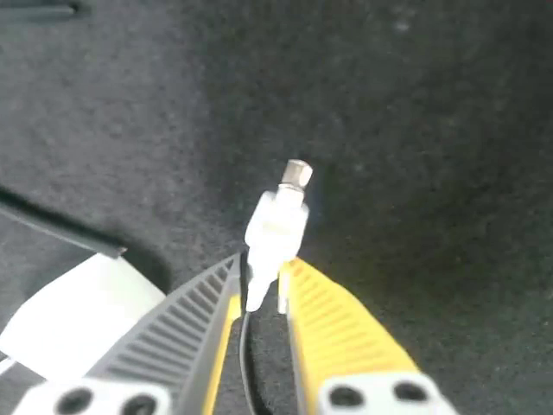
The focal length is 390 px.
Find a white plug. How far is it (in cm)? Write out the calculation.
Position in the image: (276, 226)
Edges: (247, 227), (300, 244)
Size in the image = √((300 − 247)² + (244 − 227)²) = 56 px
Real size ≈ 1.6 cm
Depth = focal length × real size ÷ size in the image = 390 × 1.6 ÷ 56 = 11.1 cm
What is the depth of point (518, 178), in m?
0.112
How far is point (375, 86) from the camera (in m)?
0.098
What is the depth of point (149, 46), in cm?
9.3
